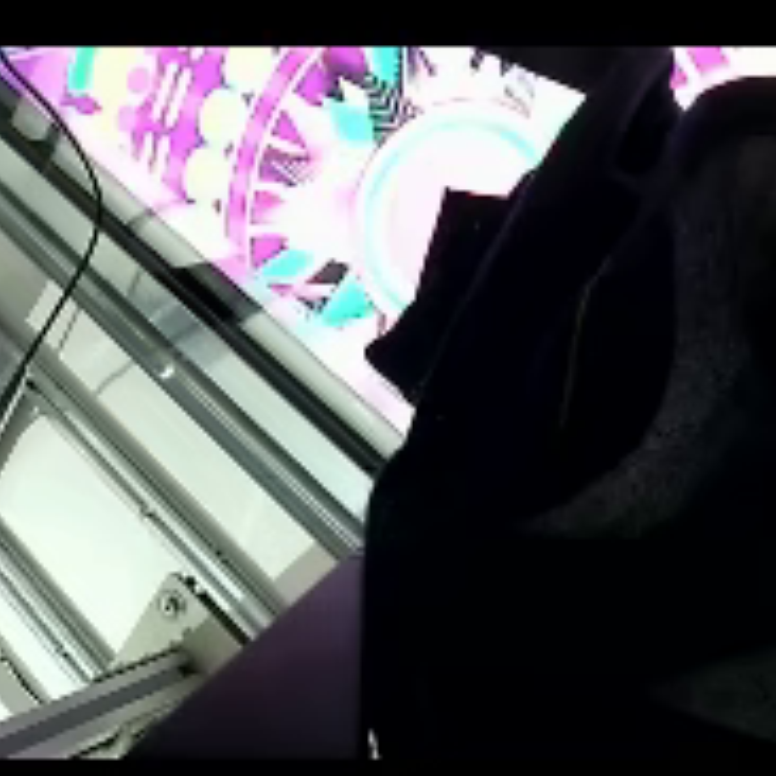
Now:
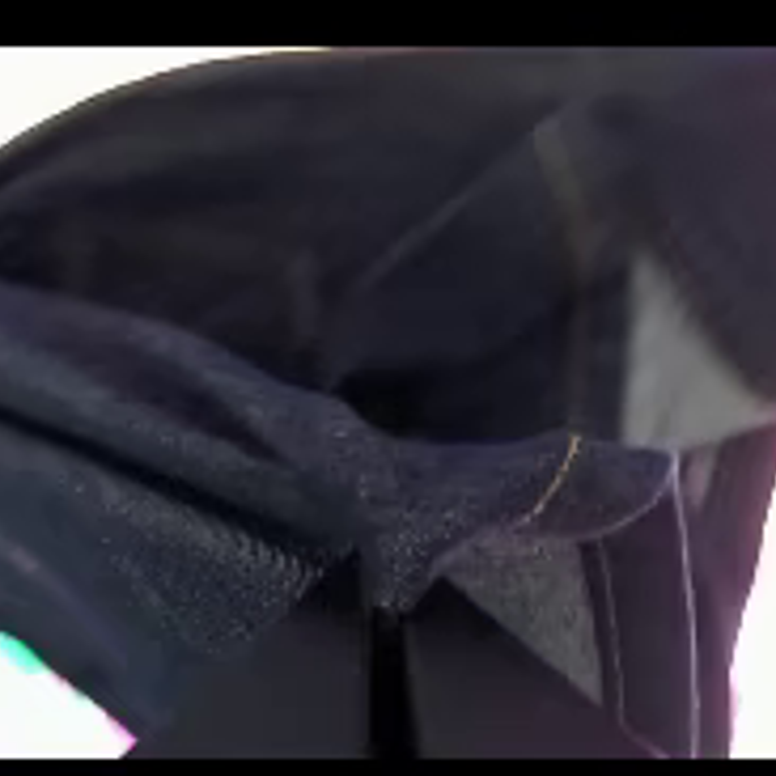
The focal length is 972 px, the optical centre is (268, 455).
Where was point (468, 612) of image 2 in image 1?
on the gripper
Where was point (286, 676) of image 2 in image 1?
on the gripper
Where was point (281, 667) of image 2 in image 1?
on the gripper
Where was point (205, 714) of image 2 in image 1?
on the gripper
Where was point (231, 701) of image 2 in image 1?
on the gripper
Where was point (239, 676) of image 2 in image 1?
on the gripper
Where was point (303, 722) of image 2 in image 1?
on the gripper
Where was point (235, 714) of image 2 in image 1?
on the gripper
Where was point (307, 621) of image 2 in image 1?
on the gripper
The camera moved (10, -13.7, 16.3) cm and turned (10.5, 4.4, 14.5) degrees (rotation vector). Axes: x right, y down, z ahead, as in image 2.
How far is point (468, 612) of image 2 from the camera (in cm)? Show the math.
Match in image 1: it moves with the camera, so can't triangulate
Depth by eye ≈ 13.6 cm
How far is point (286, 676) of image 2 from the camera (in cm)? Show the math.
Match in image 1: it moves with the camera, so can't triangulate
Depth by eye ≈ 11.6 cm
